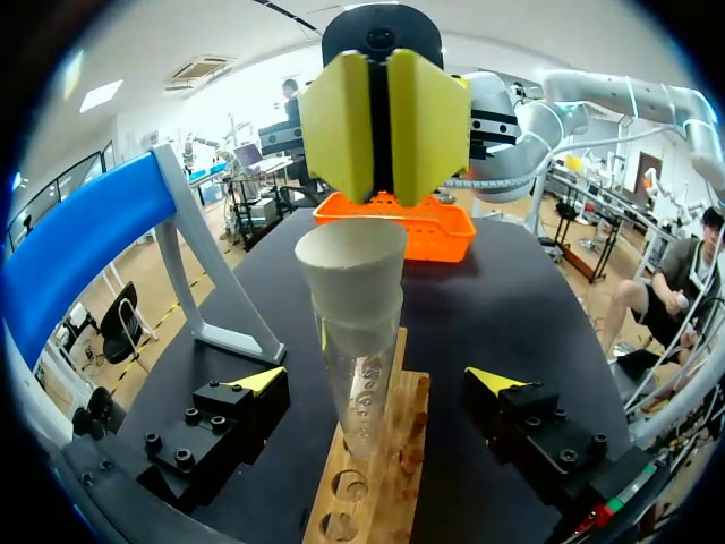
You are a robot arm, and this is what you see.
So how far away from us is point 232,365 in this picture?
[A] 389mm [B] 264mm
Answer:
[B]
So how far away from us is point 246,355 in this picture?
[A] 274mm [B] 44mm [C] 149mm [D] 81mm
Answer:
[A]
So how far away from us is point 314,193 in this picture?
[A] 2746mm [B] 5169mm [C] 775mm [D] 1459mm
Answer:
[D]
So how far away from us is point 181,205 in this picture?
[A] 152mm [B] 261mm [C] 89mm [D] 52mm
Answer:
[A]
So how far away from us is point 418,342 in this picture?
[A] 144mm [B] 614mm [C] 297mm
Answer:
[C]
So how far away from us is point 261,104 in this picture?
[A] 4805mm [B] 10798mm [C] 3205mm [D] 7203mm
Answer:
[C]
